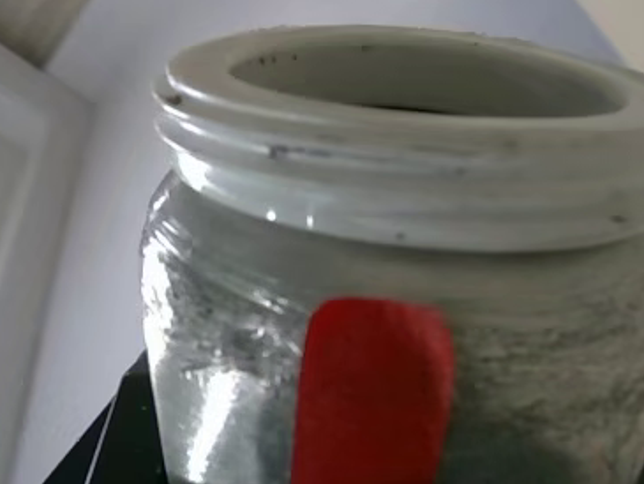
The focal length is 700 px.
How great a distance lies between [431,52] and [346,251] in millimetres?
29

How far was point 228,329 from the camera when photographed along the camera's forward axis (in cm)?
5.6

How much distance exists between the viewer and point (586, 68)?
0.228ft

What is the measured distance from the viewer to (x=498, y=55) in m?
0.07

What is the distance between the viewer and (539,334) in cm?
5.5

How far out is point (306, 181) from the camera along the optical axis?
0.177 ft

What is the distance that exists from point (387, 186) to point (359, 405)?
17 mm

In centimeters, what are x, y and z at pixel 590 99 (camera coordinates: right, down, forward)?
(2.6, -1.4, 6.9)

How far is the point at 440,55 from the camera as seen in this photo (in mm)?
73

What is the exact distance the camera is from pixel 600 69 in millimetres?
69

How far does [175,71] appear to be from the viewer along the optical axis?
6.3 centimetres

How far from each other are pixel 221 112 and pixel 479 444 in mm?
33

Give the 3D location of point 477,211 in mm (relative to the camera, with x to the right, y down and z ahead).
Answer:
(12, -2, 54)

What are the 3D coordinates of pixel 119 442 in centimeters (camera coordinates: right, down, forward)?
(-2.0, 1.9, 6.6)

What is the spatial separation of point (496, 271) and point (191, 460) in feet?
0.10

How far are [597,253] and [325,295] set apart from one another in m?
0.02

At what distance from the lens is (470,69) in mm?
73
